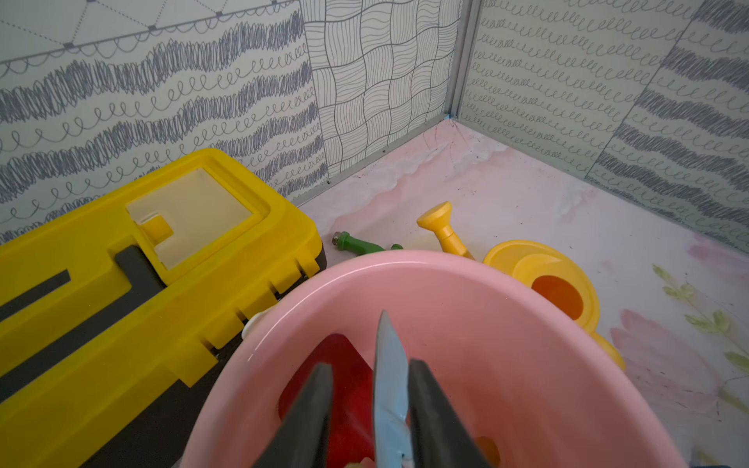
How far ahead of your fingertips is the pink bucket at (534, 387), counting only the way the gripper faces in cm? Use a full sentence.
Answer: The fingertips would draw level with the pink bucket after a forward move of 5 centimeters.
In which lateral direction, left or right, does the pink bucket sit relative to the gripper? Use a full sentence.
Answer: With the gripper as reference, the pink bucket sits to the right.
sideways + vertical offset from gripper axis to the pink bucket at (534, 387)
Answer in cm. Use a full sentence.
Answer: To center the pink bucket at (534, 387) on the tool axis, the gripper moves 11 centimeters to the right and 8 centimeters down.
